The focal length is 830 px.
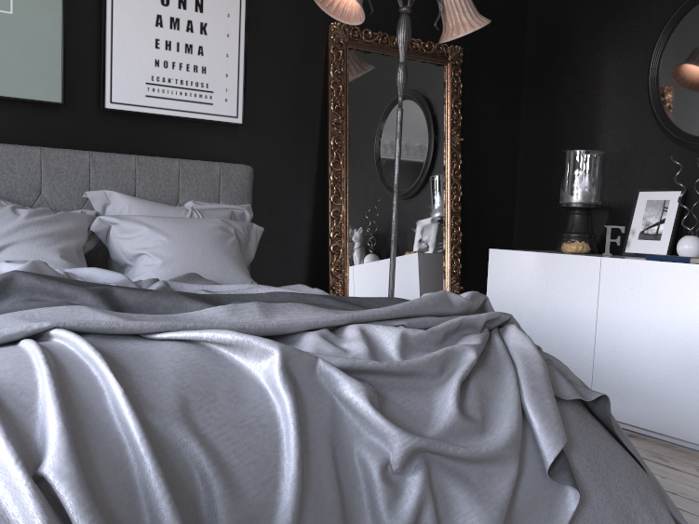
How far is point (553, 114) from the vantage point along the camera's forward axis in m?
5.57

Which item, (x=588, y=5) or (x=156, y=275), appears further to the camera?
(x=588, y=5)

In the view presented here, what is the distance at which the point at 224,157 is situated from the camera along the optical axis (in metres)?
4.78

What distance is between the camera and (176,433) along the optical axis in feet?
6.07

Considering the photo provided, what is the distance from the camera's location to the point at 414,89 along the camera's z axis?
17.5 ft

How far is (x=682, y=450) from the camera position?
379cm

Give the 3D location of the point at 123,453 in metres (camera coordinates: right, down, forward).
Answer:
(-0.48, 0.41, 1.77)

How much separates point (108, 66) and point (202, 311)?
7.95 feet

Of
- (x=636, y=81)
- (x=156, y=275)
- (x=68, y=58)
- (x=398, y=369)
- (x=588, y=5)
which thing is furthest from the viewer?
(x=588, y=5)

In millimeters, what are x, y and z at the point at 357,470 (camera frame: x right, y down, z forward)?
(21, 526, 2059)

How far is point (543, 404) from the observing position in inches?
91.2

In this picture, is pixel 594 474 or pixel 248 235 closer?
pixel 594 474

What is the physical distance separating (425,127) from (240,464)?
3.81m

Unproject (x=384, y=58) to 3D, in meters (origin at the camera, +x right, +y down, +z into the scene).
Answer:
(0.22, -1.27, 5.23)

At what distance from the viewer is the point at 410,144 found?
5308 millimetres

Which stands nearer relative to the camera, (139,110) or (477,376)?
(477,376)

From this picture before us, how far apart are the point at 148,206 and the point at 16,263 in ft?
4.06

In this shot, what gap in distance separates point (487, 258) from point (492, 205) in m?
0.37

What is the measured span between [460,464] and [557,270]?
2.64 m

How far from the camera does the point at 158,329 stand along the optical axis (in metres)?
2.17

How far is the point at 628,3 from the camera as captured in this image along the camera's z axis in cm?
503

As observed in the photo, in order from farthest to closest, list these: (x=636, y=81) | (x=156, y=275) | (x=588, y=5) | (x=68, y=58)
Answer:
(x=588, y=5), (x=636, y=81), (x=68, y=58), (x=156, y=275)

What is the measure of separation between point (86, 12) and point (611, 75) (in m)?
3.07
